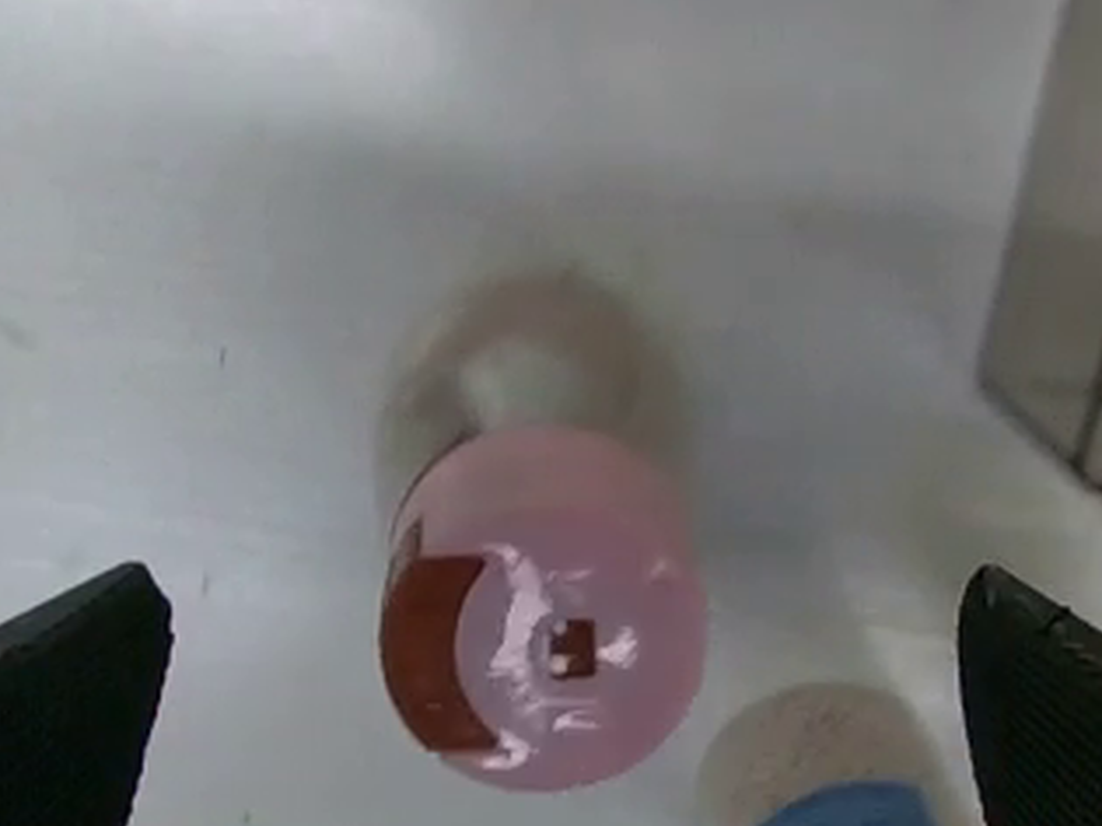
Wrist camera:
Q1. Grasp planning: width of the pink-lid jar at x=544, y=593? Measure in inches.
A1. Approx. 1.8 inches

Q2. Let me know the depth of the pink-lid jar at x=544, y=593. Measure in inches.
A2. Approx. 7.7 inches

